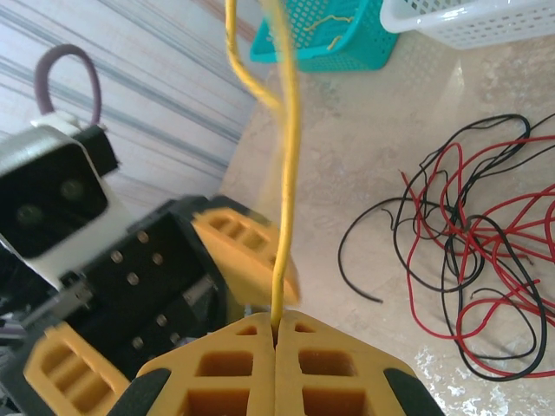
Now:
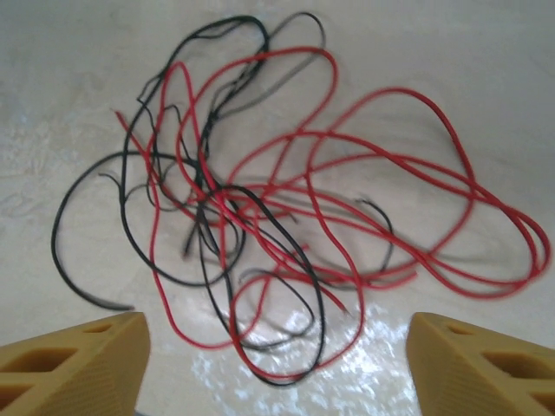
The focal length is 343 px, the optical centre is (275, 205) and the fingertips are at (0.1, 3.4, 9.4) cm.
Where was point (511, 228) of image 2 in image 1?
out of view
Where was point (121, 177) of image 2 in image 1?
[398, 212]
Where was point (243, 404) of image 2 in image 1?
[453, 399]
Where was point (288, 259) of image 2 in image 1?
[520, 289]
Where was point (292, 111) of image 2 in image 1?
[542, 178]
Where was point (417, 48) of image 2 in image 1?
out of view
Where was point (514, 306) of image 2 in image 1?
out of view
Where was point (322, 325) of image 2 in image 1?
[541, 350]
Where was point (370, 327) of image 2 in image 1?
out of view
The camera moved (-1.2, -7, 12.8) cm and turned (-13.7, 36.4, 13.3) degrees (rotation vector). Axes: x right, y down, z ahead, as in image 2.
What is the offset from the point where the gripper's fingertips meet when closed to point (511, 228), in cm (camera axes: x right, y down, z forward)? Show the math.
In image 1: out of view, so can't triangulate
Depth by eye ≈ 20.0 cm
Right of the camera ≈ 14.0 cm
Down from the camera ≈ 1.3 cm
Offset = (right, down, depth) - fingertips = (14.0, 1.3, 20.0) - (0.1, 3.4, 9.4) = (13.9, -2.1, 10.6) cm
Would closing now pinch that exact spot? no
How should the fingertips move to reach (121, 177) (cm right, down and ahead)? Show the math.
In image 1: (398, 212)
Lens distortion: small
With the camera's turn undone = (398, 212) rotated by (13.7, -36.4, -13.3) degrees = (161, 124)
Disparity in y = 124 - 177 = -53 px
Pixels from centre = 124 - 205 = -81 px
Depth = (focal length · move down - pixels from centre · move ahead) / disparity = (343 · (-7) - (-81) · 12.8) / (-53) = (-2401 - (-1036.8)) / (-53) = -1364.2 / (-53) = 25.7 cm
Right of the camera = (x - centre x) · depth / focal length = (121 - 275) · 25.7 / 343 = -11.5 cm
Down from the camera = (y - centre y) · depth / focal length = (177 - 205) · 25.7 / 343 = -2.1 cm
Offset = (right, down, depth) - fingertips = (-11.5, -2.1, 25.7) - (0.1, 3.4, 9.4) = (-11.6, -5.5, 16.3) cm
Would closing now pinch that exact spot? no
